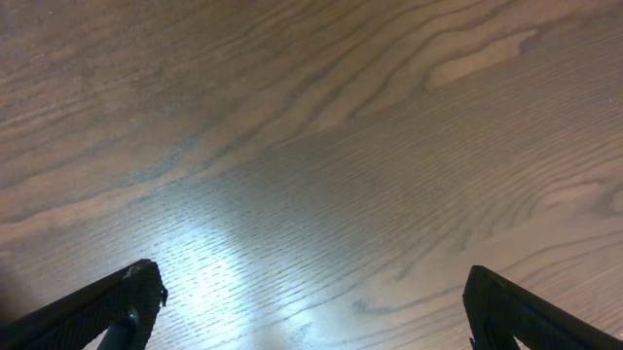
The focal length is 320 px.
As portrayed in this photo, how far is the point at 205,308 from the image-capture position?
287mm

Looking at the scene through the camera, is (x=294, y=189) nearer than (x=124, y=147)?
No

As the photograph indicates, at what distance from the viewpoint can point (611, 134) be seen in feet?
1.13

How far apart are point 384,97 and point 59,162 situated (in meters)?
0.26

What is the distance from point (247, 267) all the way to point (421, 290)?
0.19 metres

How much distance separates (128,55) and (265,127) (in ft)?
0.36

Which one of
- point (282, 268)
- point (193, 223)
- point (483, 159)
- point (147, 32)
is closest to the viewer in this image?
point (147, 32)

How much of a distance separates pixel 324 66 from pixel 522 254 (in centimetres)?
30.9

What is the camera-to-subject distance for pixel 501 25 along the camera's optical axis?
0.927 feet

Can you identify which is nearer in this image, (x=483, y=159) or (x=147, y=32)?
(x=147, y=32)

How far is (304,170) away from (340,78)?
0.08 m

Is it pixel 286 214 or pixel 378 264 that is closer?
pixel 286 214

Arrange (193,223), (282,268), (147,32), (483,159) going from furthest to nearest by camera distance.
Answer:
1. (483,159)
2. (282,268)
3. (193,223)
4. (147,32)

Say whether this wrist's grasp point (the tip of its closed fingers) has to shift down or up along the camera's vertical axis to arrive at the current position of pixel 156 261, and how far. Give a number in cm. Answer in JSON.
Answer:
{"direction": "down", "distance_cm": 3.9}

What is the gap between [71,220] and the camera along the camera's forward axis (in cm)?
24.2

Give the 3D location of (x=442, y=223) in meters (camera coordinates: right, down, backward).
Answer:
(0.137, 0.051, -0.322)

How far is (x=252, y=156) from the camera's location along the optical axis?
0.26 m

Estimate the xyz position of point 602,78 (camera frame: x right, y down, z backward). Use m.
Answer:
(0.302, -0.098, -0.322)

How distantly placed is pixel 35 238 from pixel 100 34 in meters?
0.16

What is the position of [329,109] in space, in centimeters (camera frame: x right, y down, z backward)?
(1.8, -5.4, -26.7)

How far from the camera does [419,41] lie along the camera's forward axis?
0.883 ft

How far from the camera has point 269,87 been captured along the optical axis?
251mm

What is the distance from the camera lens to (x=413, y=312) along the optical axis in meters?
0.34

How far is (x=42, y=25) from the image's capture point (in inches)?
8.18

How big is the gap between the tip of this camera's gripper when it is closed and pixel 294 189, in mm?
184

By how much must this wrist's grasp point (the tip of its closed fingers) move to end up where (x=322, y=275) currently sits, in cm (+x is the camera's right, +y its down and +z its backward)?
(1.4, 6.4, -21.1)

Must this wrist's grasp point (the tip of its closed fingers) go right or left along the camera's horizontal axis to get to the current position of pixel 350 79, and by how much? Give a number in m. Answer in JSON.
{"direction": "right", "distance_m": 0.036}
